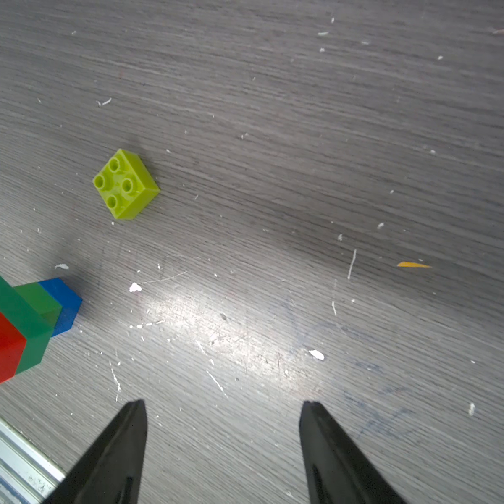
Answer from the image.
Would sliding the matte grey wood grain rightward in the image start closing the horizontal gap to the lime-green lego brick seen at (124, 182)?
no

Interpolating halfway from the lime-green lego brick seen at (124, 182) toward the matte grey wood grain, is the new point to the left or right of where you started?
right

